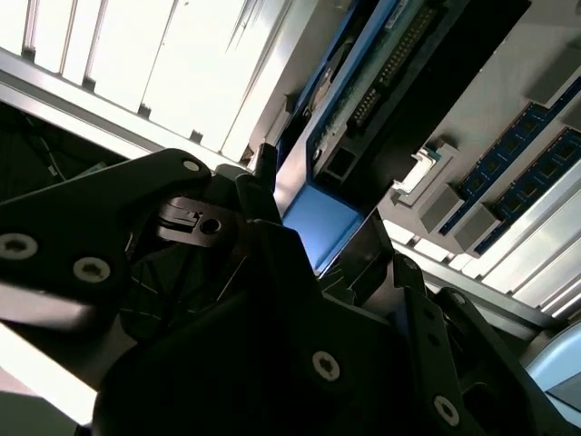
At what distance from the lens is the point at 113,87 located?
0.246 metres

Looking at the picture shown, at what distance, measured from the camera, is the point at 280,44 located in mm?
232

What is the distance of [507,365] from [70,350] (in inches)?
4.08

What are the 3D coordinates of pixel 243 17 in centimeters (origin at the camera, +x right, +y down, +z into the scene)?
(-2.9, -12.5, 22.4)

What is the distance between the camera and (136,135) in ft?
0.871

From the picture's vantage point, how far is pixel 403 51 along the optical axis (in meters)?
0.097

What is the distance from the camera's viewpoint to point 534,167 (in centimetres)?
26.0

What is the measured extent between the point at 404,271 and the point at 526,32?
202mm

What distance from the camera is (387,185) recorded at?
4.35 inches

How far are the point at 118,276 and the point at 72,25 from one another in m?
0.235

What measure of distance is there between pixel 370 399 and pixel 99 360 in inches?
2.01

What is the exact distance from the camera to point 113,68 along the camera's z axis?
0.240m

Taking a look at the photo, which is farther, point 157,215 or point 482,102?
point 482,102

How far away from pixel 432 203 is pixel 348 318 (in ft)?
0.710

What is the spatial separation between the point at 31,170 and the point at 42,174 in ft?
0.112

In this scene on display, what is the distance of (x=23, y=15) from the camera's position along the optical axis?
22.4cm

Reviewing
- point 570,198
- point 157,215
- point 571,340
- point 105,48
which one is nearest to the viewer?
point 157,215

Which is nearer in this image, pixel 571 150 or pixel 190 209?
pixel 190 209

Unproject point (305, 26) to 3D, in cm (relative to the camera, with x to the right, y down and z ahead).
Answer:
(1.0, -12.0, 22.5)

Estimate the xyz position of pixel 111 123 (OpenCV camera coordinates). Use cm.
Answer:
(-13.0, -6.7, 26.1)

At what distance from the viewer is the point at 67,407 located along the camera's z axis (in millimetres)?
61

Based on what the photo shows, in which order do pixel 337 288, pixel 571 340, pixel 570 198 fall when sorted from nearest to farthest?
pixel 337 288
pixel 570 198
pixel 571 340

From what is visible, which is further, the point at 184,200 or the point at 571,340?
the point at 571,340
